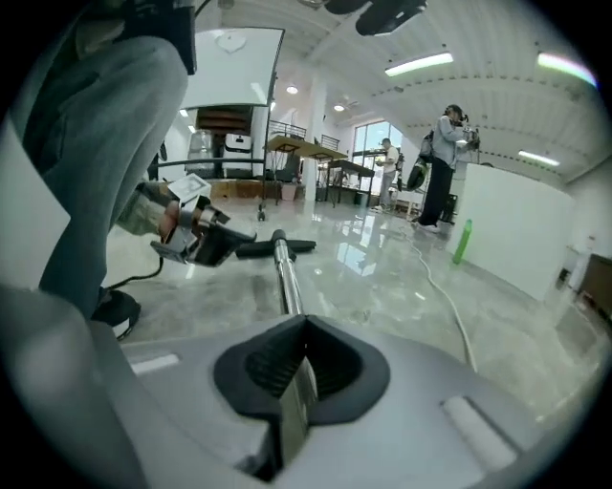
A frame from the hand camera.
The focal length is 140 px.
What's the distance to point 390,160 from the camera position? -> 2655 mm or so.
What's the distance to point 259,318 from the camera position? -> 222 mm or so.
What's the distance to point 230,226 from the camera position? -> 243 mm or so.
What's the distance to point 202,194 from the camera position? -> 241 mm or so.
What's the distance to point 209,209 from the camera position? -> 242 mm or so.
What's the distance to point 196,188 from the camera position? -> 241 mm or so.
